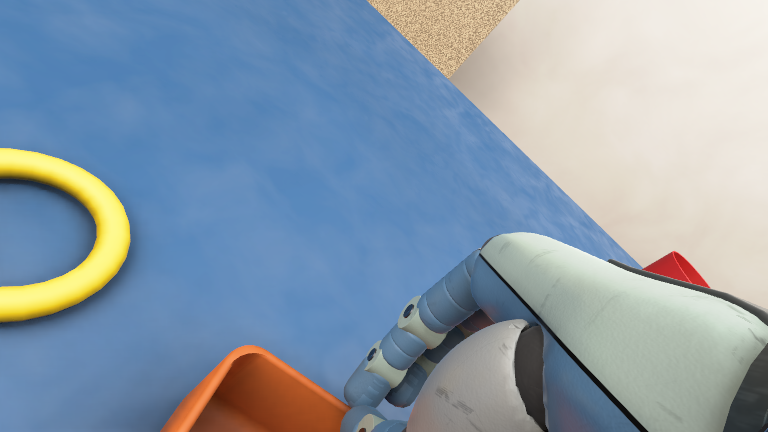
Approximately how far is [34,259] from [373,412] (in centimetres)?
14.0

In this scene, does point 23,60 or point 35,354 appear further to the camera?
point 23,60

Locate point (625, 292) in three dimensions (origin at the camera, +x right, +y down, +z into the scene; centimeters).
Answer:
(3.8, 1.2, 6.4)

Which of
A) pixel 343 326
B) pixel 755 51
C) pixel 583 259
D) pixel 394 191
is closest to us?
pixel 583 259

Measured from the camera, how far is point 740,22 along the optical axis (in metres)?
1.241

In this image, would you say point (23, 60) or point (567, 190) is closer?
point (23, 60)

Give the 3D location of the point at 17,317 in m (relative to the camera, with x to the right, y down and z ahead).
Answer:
(-0.122, 0.034, 0.134)

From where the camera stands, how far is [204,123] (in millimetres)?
249

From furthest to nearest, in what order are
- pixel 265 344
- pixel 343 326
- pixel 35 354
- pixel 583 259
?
pixel 343 326 → pixel 265 344 → pixel 35 354 → pixel 583 259

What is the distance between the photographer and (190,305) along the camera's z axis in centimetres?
17.9

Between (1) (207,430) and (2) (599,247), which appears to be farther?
(2) (599,247)

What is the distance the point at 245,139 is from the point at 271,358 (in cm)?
17.0

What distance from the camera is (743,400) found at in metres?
0.041

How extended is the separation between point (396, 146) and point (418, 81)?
0.186m

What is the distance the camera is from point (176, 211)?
20.2cm

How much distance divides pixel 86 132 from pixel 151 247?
0.069m

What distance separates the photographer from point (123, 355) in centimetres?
15.3

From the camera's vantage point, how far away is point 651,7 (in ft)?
4.230

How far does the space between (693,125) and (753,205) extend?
1.296 ft

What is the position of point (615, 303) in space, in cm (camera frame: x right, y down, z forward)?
(3.6, 1.4, 6.3)

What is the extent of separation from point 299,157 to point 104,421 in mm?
190

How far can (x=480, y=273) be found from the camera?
105 mm

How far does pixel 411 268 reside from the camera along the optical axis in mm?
291
